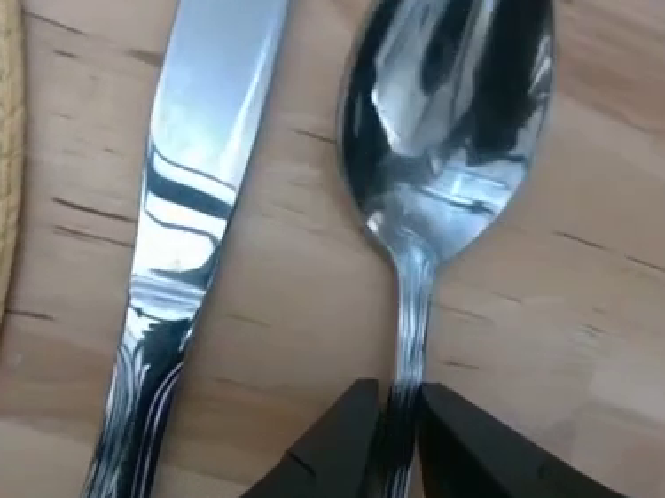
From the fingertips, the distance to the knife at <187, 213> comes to 52 millimetres.
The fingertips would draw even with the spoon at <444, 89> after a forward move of 16 millimetres.
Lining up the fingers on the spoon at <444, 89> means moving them 8 millimetres right and 56 millimetres up.
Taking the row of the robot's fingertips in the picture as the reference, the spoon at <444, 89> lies above it.
